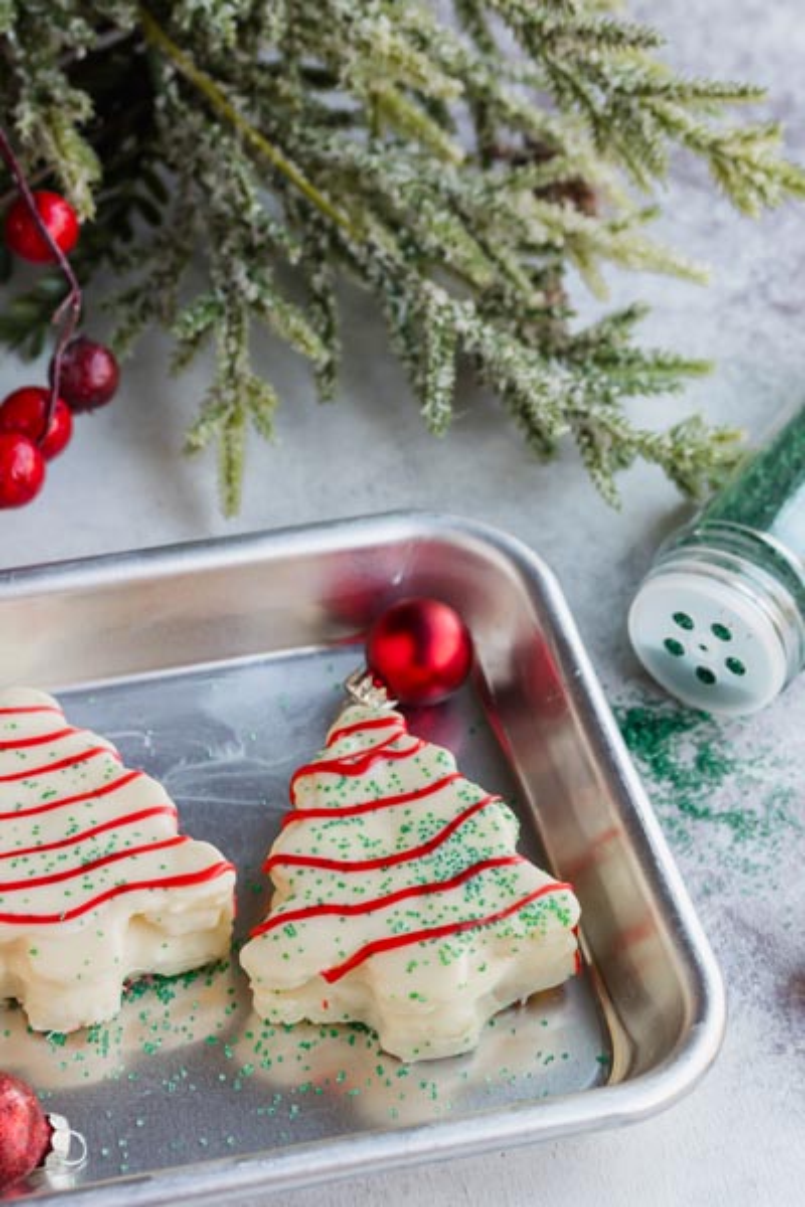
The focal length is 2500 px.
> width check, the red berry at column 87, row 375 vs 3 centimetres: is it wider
nope
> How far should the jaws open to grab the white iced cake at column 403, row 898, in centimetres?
6.9
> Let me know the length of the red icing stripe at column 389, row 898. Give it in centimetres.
5.9
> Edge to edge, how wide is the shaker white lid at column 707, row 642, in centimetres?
4.1
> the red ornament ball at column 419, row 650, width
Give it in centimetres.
2.5
